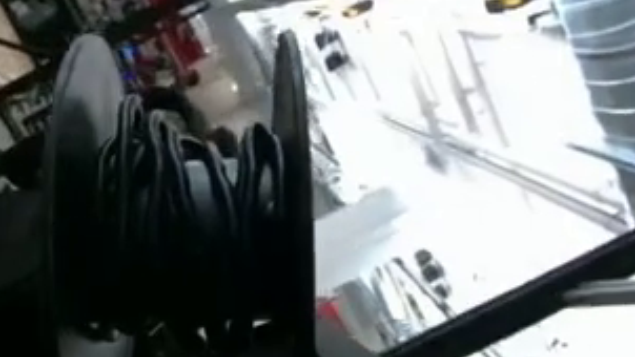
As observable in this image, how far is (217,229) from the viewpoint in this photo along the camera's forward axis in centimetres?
11.4

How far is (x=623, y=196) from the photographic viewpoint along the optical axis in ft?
9.781

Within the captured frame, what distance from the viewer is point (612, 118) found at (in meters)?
2.763

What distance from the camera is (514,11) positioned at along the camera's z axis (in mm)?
3816

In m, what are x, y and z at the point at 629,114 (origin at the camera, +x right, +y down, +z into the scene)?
(1.132, -0.228, 2.688)

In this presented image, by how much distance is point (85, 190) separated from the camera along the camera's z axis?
0.113 metres

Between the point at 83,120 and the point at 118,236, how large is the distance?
0.070 ft

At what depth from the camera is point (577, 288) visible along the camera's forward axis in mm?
722

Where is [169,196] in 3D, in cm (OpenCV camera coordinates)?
(-2.5, 0.3, 11.5)

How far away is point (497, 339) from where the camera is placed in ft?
2.354

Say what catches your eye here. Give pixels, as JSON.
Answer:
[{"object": "wound cord", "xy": [177, 208]}]

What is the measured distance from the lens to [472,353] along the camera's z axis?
716 millimetres
